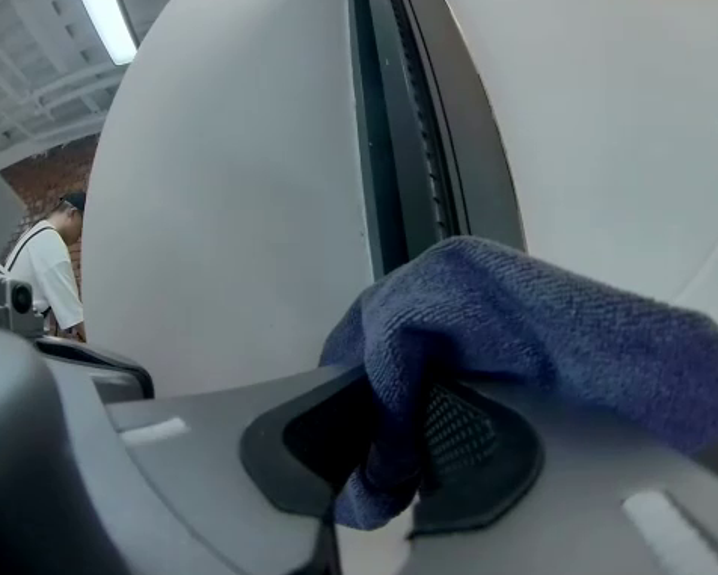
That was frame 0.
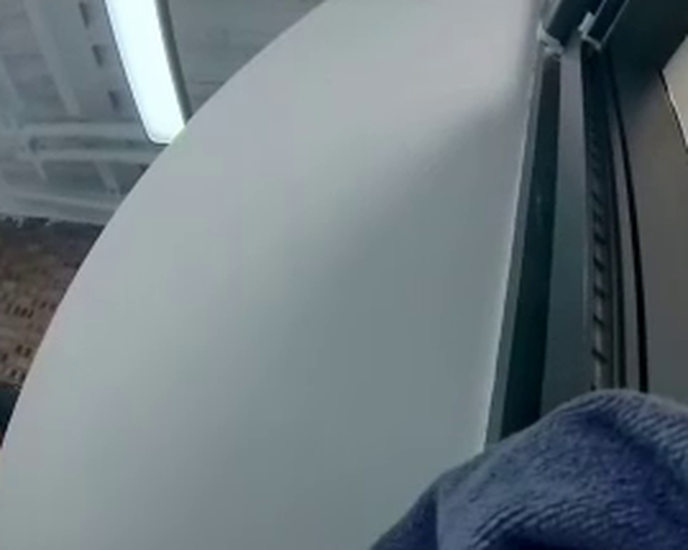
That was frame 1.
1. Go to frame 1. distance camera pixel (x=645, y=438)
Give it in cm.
5.3 cm
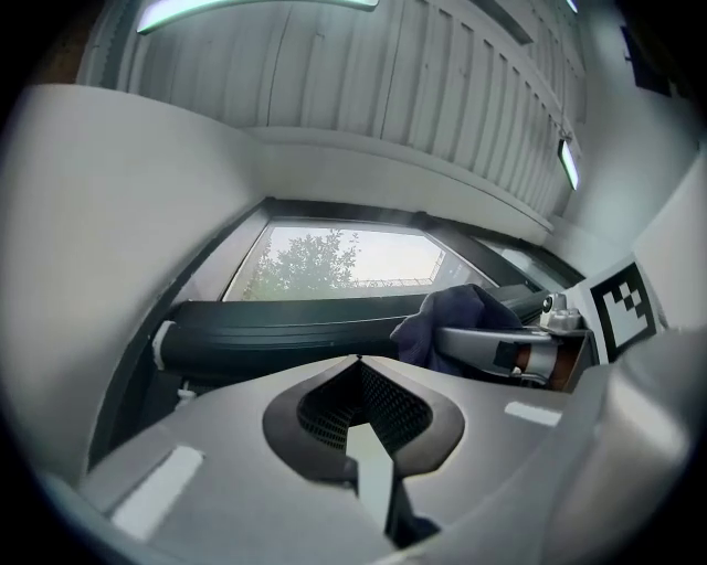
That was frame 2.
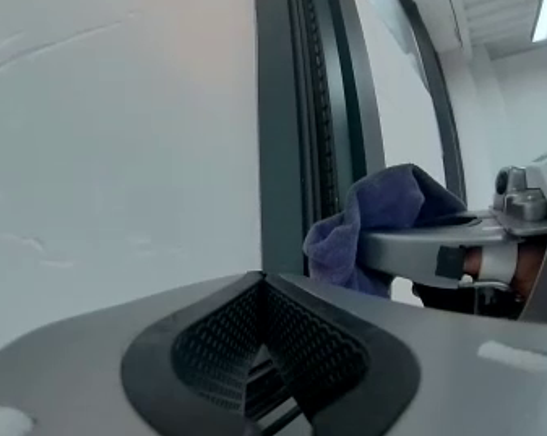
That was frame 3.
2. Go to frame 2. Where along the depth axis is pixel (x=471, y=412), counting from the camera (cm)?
4.5 cm
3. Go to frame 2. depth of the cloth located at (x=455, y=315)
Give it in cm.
14.4 cm
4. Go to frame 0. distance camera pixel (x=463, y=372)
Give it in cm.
8.2 cm
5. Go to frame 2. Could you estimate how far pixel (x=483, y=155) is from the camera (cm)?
106.0 cm
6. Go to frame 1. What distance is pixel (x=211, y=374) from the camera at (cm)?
22.1 cm
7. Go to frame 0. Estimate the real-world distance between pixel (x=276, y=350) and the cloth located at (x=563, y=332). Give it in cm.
22.5 cm
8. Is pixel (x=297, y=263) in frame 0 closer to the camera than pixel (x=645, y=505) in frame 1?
Nope
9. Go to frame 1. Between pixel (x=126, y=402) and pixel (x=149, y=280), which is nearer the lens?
Pixel (x=126, y=402)
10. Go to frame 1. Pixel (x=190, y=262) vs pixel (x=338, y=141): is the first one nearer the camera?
Yep
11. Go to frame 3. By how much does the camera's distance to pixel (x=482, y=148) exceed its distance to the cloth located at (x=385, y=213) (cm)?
195.8 cm
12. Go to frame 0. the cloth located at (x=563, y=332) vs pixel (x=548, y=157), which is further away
Pixel (x=548, y=157)
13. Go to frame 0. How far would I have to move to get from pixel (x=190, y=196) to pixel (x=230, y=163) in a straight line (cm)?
5.0 cm
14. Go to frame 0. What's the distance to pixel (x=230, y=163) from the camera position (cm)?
19.6 cm
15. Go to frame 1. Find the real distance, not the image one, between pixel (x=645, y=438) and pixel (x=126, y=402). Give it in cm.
24.9 cm
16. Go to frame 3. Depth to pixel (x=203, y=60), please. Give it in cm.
19.4 cm
